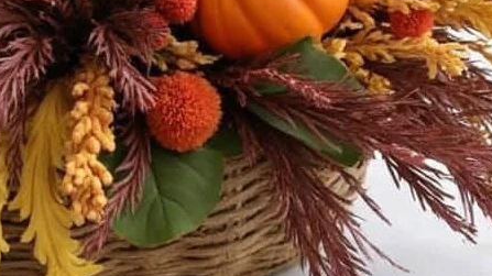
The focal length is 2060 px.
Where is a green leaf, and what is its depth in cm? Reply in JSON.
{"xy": [316, 73], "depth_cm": 100.5}
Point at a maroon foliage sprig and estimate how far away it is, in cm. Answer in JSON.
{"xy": [326, 241], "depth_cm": 100.3}
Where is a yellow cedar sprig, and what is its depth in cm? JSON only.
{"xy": [57, 225], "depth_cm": 98.9}
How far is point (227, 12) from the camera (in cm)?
101.3
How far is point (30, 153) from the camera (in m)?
0.993
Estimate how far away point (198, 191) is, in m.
0.993
